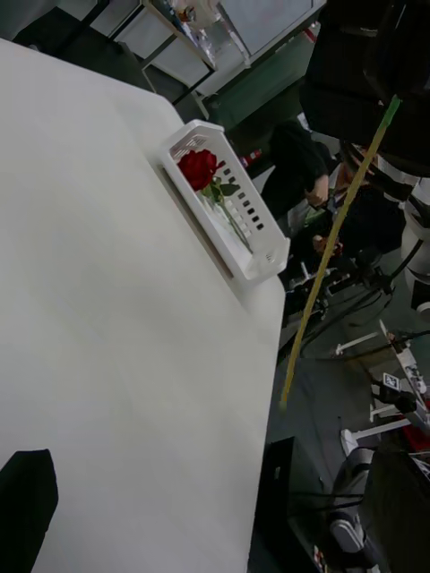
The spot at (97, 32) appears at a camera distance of 286.3 centimeters.
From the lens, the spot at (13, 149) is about 40.3 centimeters away.
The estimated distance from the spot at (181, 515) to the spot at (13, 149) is 44.6 centimeters.
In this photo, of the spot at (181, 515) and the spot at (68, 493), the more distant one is the spot at (181, 515).
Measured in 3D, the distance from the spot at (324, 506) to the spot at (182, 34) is 287.1 centimeters.
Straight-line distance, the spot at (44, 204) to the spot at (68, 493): 30.2 centimeters.
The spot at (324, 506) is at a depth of 193.0 centimeters.
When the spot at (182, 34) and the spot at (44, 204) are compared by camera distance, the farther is the spot at (182, 34).
